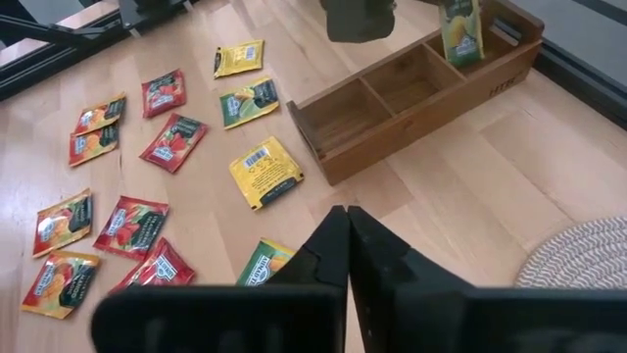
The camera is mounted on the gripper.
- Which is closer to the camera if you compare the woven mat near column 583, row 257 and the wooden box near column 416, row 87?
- In the depth comparison of the woven mat near column 583, row 257 and the wooden box near column 416, row 87, the closer one is the woven mat.
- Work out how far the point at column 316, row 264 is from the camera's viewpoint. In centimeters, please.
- Relative to the camera, the point at column 316, row 264 sits at a depth of 6.9 cm.
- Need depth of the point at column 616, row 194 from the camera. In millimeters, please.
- The depth of the point at column 616, row 194 is 264 mm.
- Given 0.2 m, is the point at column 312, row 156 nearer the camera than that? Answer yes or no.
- No
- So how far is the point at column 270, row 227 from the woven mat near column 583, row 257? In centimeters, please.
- In the real scene, the point at column 270, row 227 and the woven mat near column 583, row 257 are separated by 26.4 cm, point to point.
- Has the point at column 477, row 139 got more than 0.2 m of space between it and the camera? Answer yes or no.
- Yes
